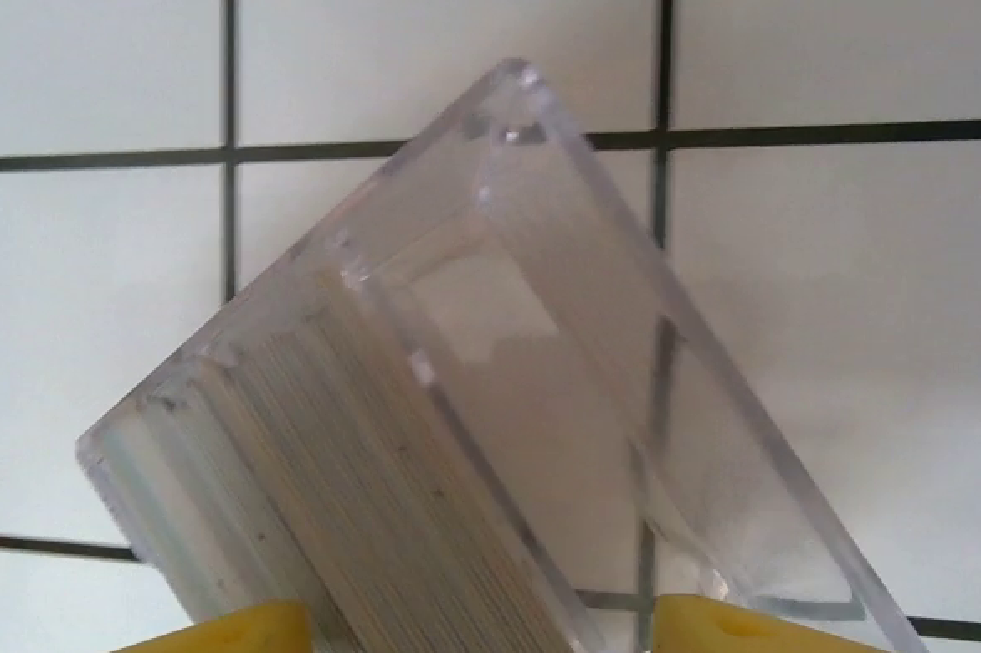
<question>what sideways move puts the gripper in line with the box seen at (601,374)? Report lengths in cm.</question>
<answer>2.7 cm right.</answer>
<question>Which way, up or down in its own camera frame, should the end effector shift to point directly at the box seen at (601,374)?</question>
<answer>Up.</answer>
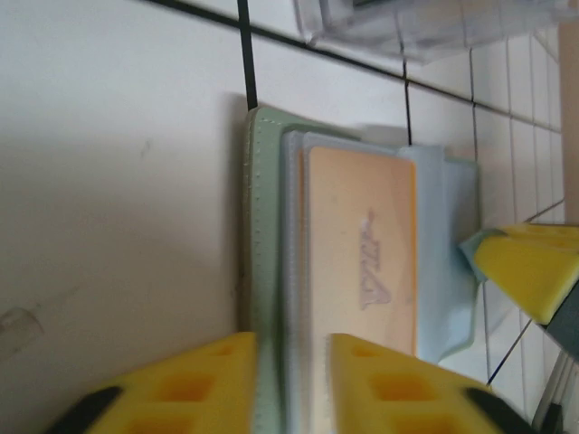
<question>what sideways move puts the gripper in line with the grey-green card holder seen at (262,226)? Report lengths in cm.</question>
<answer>0.8 cm left.</answer>
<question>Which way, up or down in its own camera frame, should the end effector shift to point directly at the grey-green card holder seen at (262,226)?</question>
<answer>Up.</answer>
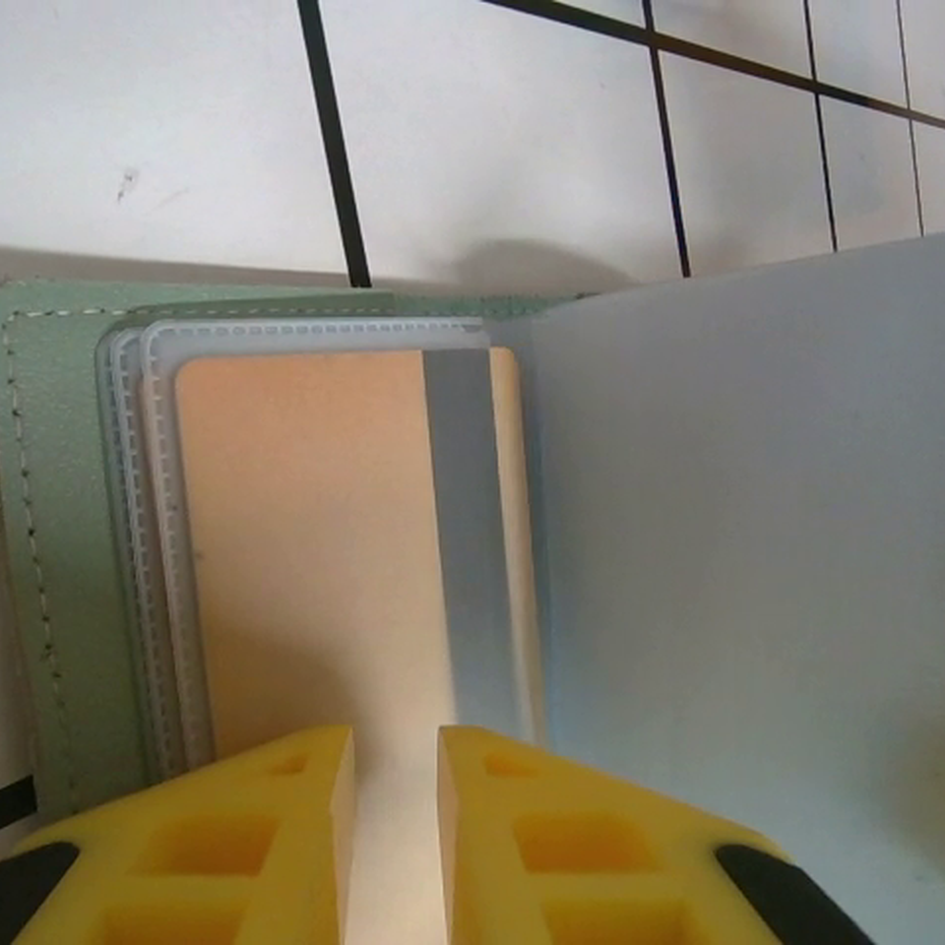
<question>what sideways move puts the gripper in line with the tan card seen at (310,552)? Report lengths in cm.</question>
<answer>1.1 cm left.</answer>
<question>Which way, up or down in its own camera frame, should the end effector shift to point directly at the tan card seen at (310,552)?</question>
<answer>Up.</answer>
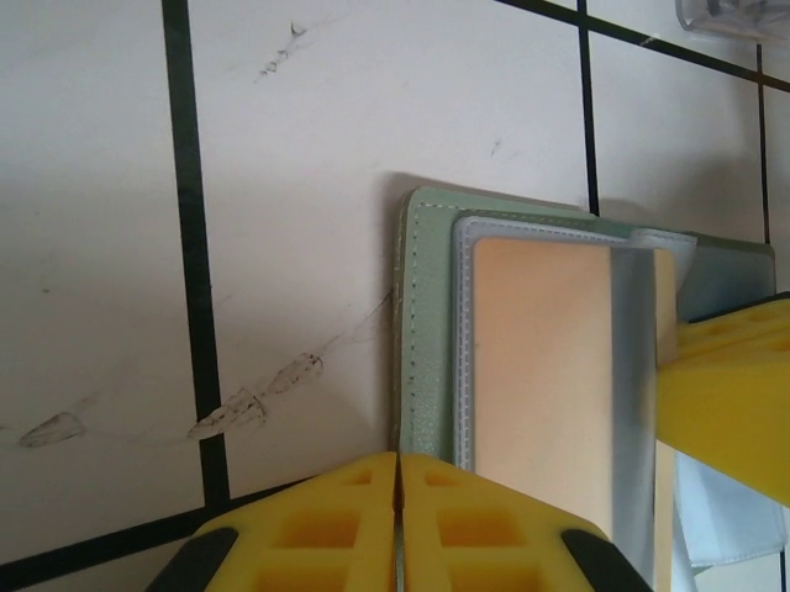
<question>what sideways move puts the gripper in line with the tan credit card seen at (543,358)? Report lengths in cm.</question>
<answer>3.0 cm right.</answer>
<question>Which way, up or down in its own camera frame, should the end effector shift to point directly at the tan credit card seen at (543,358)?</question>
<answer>Up.</answer>
